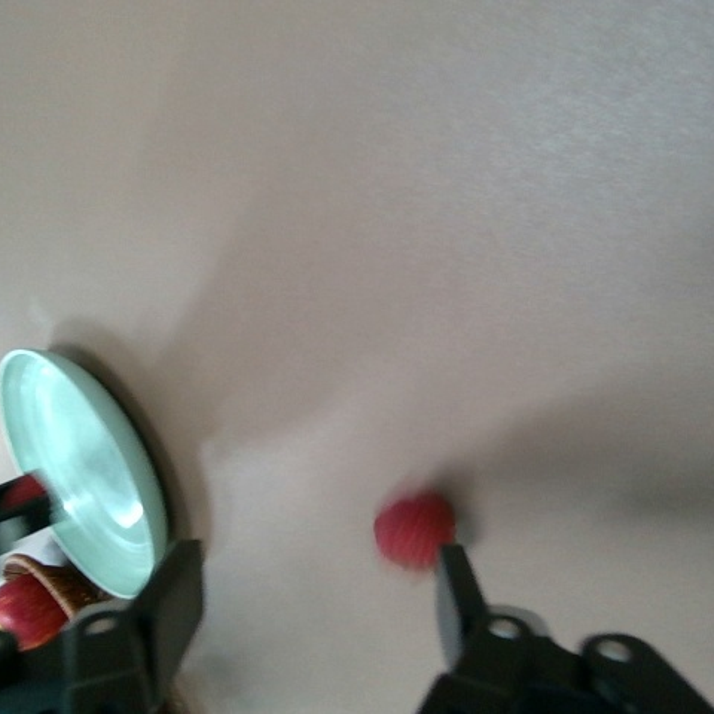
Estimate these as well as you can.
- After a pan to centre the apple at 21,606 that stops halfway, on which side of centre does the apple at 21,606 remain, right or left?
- left
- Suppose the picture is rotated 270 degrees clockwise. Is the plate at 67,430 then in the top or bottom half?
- bottom
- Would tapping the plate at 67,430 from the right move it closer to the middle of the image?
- no
